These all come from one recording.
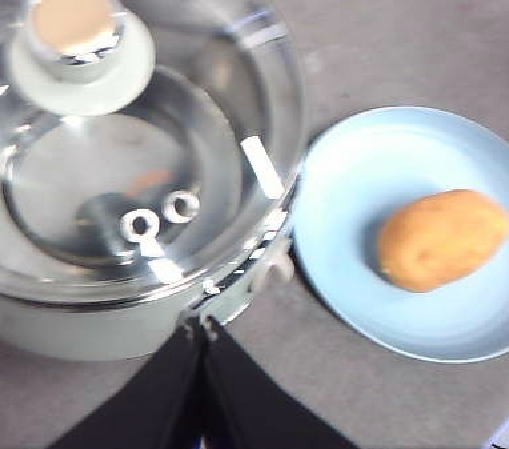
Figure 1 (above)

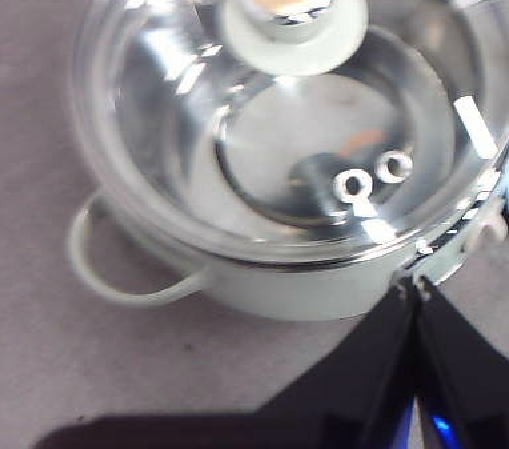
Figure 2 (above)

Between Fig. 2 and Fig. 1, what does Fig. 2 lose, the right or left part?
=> right
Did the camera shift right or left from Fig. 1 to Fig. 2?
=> left
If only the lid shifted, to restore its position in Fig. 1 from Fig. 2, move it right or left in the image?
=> left
